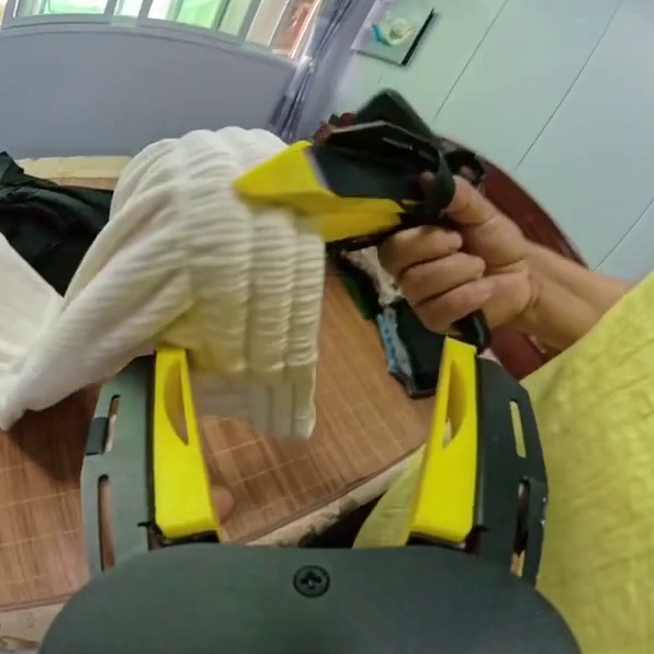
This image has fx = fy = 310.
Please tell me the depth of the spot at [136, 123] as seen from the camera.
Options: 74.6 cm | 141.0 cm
141.0 cm
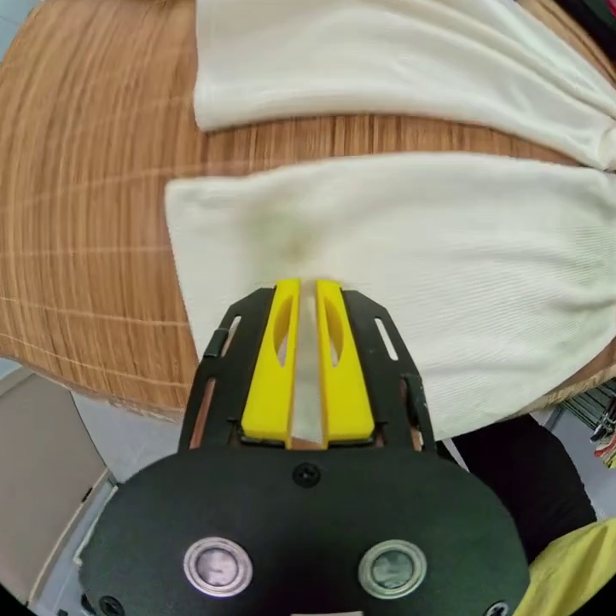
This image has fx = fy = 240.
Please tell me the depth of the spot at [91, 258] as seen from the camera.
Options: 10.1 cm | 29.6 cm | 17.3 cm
17.3 cm
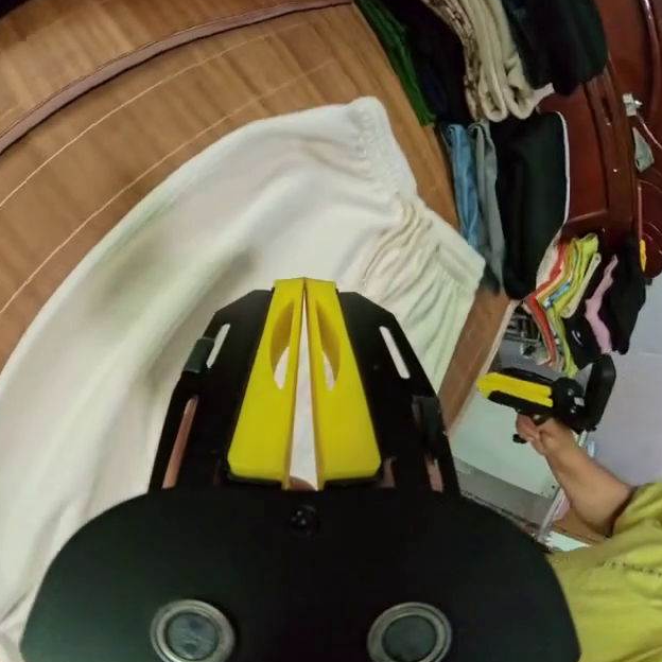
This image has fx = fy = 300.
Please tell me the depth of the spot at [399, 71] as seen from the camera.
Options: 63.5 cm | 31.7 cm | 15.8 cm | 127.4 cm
31.7 cm
